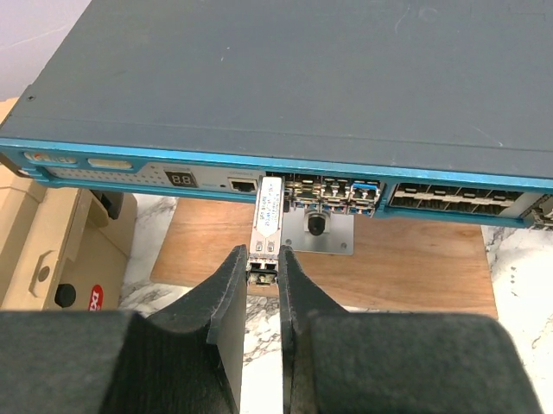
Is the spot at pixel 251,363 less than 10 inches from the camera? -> no
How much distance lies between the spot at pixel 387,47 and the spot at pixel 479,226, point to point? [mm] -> about 352 millimetres
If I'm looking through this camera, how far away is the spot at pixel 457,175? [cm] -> about 15.3 centimetres
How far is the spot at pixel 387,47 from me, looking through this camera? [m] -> about 0.199 metres
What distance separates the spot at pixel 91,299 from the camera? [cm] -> about 38.1 centimetres
